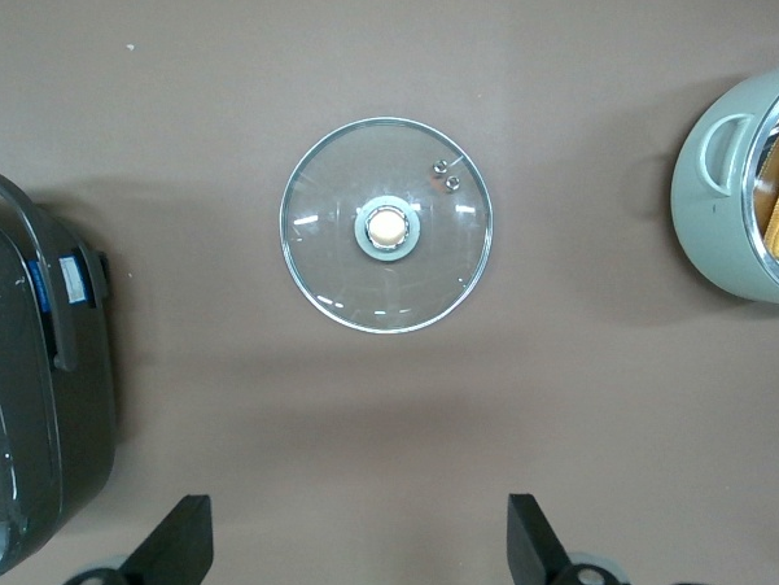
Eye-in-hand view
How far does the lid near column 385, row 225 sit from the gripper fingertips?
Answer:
Close to 15.5 in.
